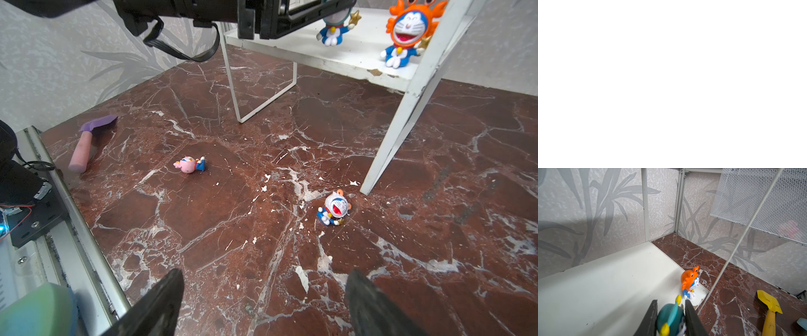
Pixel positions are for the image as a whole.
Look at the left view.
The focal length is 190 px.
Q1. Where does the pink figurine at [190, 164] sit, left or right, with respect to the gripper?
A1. left

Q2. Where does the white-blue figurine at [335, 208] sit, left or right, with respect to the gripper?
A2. right

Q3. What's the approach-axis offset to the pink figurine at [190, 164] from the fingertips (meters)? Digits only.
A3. 0.241

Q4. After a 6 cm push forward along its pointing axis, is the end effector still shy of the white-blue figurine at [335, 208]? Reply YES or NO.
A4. YES

